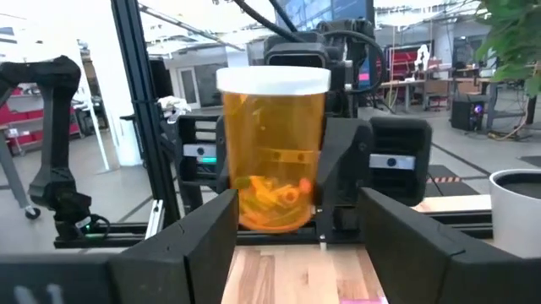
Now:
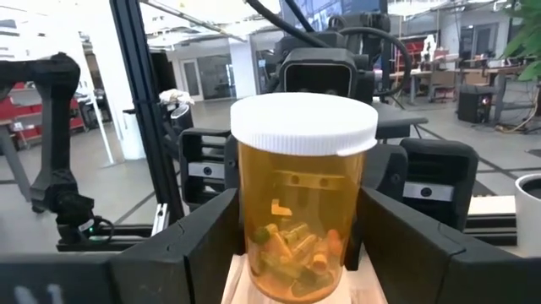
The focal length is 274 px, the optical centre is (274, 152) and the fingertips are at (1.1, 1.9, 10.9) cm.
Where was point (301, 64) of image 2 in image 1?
[281, 55]
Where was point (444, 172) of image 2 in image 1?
[406, 145]
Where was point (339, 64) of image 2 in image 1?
[313, 54]
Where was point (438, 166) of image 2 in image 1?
[401, 140]
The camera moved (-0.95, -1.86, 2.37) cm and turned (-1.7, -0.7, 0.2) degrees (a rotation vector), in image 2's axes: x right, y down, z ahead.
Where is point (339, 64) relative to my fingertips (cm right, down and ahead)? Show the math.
In image 1: (313, 54)
Lens distortion: small
With the camera's turn undone = (313, 54) rotated by (1.7, 0.7, -0.2) degrees = (317, 44)
Parallax in x = 317 - 339 = -22 px
Pixels from centre = 317 - 274 = 43 px
Depth = (focal length * move right - pixels from centre * move ahead) / parallax = (274 * (-0.95) - 43 * 2.37) / (-22) = (-260.3 - 101.91) / (-22) = -362.21 / (-22) = 16.5 cm
Right of the camera = (x - centre x) * depth / focal length = (339 - 274) * 16.5 / 274 = 3.9 cm
Down from the camera = (y - centre y) * depth / focal length = (64 - 152) * 16.5 / 274 = -5.3 cm
From the fingertips = (right, down, depth) - fingertips = (3.9, -5.3, 16.5) - (1.1, 1.9, 10.9) = (2.8, -7.2, 5.6) cm
Is that point where the fingertips would close? no
